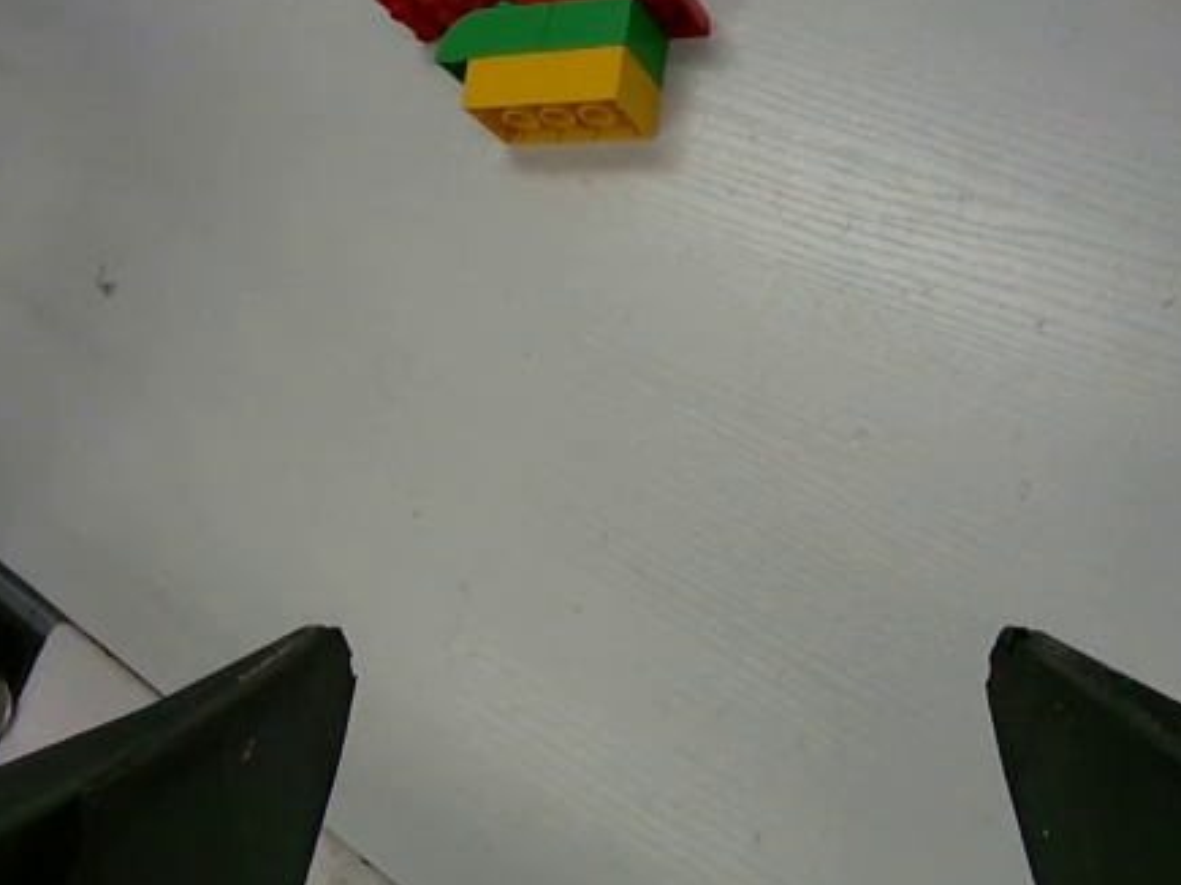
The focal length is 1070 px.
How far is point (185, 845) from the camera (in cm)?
10.2
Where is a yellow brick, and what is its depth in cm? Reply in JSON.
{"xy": [593, 96], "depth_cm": 36.1}
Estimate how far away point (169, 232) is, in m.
0.48
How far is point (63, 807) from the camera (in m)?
0.08
